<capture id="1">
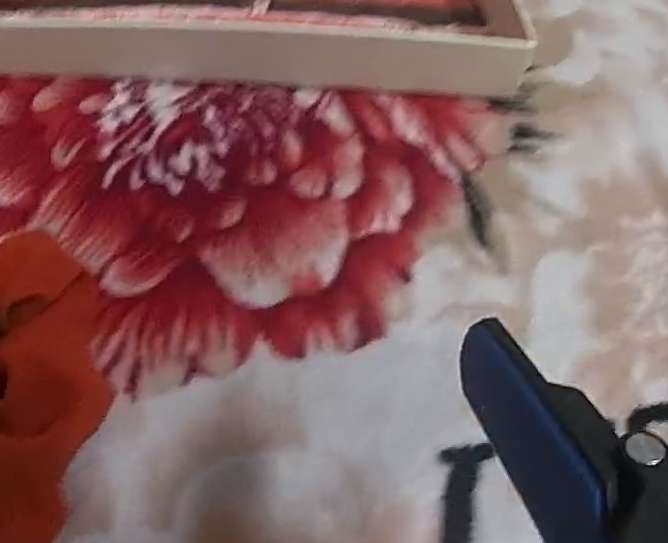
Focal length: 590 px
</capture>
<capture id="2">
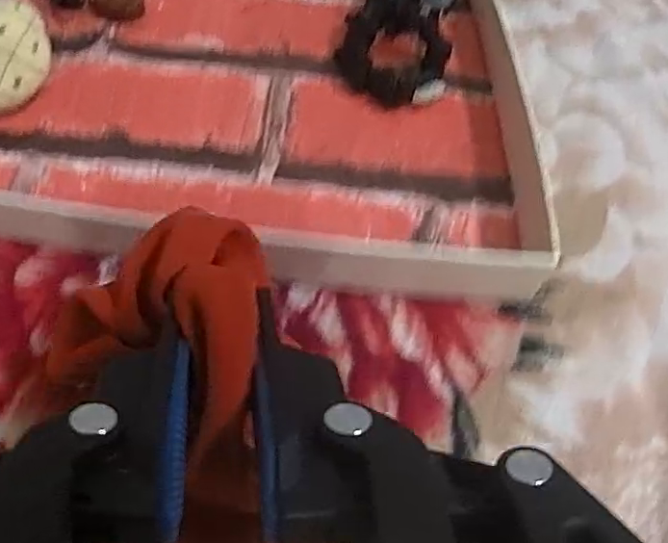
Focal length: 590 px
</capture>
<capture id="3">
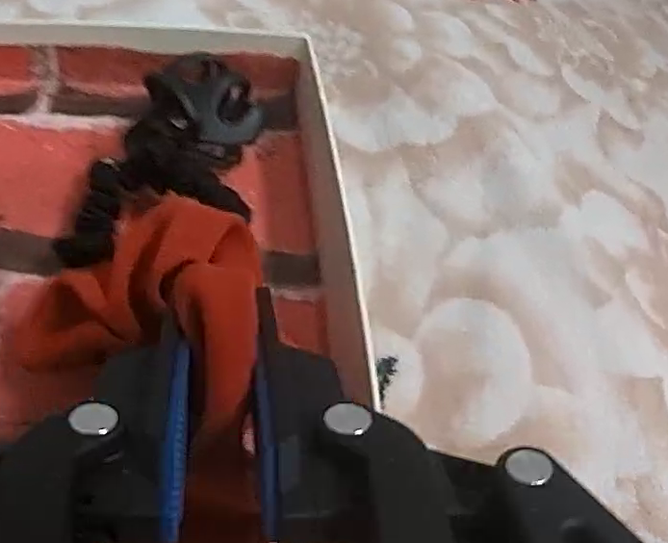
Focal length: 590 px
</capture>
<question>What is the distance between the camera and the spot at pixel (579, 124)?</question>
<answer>291 mm</answer>
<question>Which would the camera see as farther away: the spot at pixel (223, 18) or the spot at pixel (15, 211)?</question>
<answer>the spot at pixel (223, 18)</answer>
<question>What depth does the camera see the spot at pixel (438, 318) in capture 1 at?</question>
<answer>204 mm</answer>
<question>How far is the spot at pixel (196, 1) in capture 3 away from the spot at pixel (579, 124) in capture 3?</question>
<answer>220 mm</answer>
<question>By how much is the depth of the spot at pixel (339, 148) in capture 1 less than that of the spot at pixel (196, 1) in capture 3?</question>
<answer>58 mm</answer>
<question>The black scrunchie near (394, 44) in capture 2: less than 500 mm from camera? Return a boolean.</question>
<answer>true</answer>
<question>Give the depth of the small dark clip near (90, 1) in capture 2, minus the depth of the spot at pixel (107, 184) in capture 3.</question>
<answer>122 mm</answer>
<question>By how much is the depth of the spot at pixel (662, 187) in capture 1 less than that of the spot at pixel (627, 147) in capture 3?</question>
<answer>51 mm</answer>
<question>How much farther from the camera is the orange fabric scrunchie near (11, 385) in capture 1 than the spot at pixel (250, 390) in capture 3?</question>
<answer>23 mm</answer>
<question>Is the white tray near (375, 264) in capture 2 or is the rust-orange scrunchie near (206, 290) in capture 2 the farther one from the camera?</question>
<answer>the white tray</answer>
